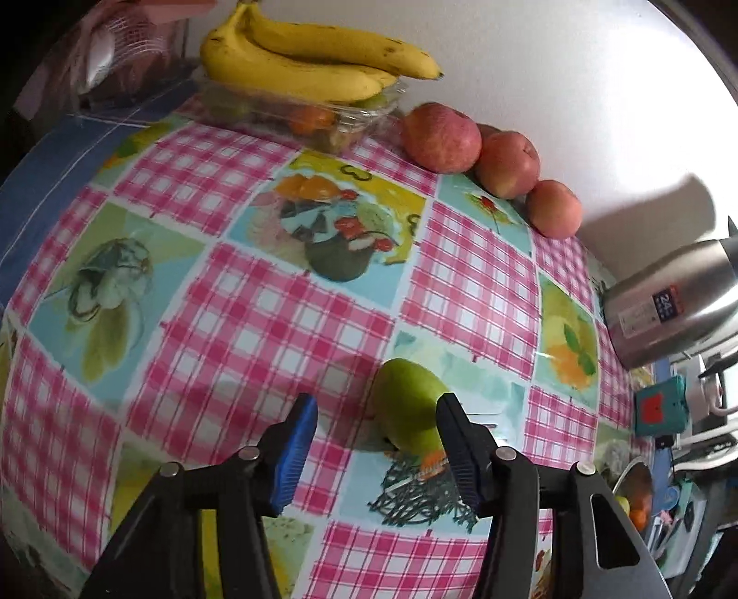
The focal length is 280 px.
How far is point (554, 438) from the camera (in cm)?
18.9
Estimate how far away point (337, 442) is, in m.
0.140
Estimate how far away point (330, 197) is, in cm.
18.9
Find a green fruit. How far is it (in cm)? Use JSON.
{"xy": [408, 408], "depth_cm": 12.6}
